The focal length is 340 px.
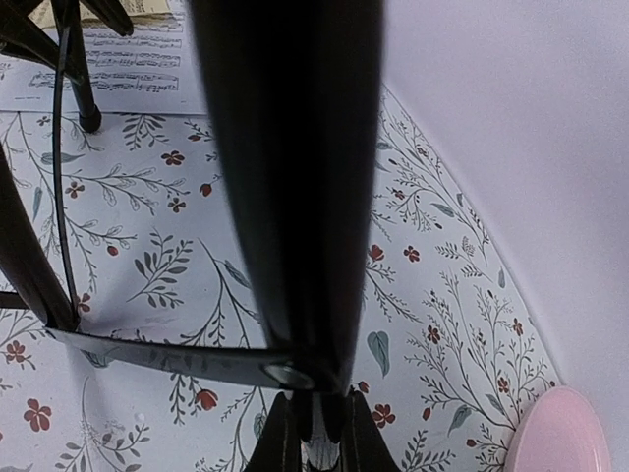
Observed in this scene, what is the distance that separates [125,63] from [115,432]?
0.33 meters

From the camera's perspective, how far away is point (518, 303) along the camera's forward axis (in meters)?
0.31

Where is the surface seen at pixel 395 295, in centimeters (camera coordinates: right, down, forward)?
(6.1, 4.7, 25.1)

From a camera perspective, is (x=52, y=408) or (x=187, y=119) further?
(x=187, y=119)

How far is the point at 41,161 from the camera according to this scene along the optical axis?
18.4 cm

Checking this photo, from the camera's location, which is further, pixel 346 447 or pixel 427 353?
pixel 427 353

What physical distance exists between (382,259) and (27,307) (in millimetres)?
252

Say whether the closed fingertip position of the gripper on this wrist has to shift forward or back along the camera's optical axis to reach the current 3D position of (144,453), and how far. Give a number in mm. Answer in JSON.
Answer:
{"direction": "forward", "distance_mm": 33}

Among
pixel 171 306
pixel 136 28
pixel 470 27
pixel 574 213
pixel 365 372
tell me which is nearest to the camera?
pixel 171 306

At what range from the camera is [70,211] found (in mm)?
177

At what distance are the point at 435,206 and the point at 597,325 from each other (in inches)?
9.21

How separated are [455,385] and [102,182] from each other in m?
0.30

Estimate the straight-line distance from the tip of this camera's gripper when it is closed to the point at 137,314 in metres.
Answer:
0.12

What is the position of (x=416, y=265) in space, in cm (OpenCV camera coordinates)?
(8.6, 2.7, 27.9)

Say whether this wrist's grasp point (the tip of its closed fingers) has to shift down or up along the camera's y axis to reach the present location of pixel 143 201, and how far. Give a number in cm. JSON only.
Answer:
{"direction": "up", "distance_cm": 7.5}

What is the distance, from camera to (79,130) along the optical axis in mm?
212

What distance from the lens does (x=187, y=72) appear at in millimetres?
306

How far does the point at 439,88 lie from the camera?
42.9cm

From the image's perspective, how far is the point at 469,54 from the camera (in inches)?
14.92

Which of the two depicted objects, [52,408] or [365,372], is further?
[365,372]

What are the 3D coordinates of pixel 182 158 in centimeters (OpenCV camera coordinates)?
(-10.3, -5.8, 24.1)

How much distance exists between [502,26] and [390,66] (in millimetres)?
209

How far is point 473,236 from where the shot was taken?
1.125 feet

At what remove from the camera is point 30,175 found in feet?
0.57

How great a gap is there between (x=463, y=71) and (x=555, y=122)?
151mm

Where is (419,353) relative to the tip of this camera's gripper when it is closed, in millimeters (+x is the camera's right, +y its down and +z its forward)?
(75, 35, 135)

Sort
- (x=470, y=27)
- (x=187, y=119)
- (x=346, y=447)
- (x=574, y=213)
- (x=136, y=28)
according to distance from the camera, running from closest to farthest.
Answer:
(x=346, y=447) < (x=187, y=119) < (x=574, y=213) < (x=136, y=28) < (x=470, y=27)
